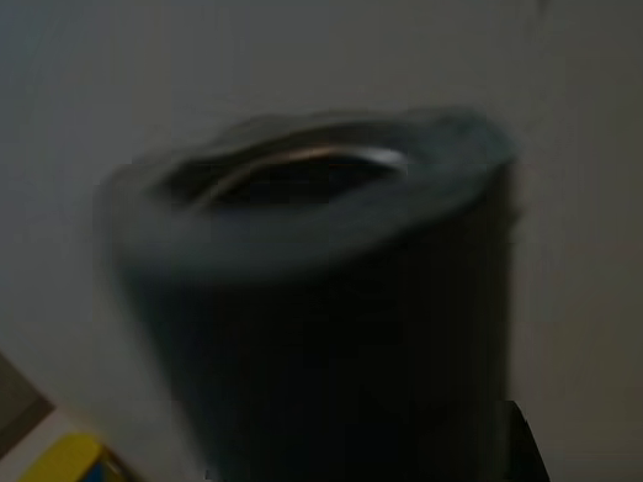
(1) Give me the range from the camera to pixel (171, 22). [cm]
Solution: ~26.2cm.
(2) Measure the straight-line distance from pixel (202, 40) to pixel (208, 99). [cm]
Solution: ~3.5cm.
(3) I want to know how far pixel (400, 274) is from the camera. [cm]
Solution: ~14.8cm.
